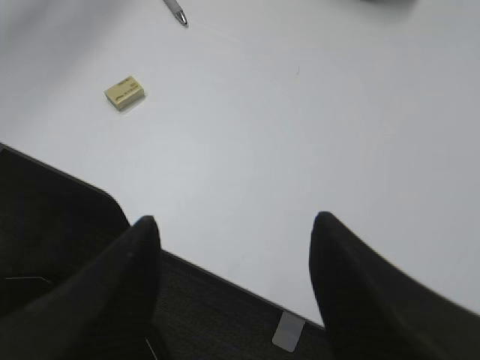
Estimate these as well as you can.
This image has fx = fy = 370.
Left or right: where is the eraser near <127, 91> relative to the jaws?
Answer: Left.
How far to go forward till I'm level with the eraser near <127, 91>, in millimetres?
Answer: Approx. 266 millimetres.
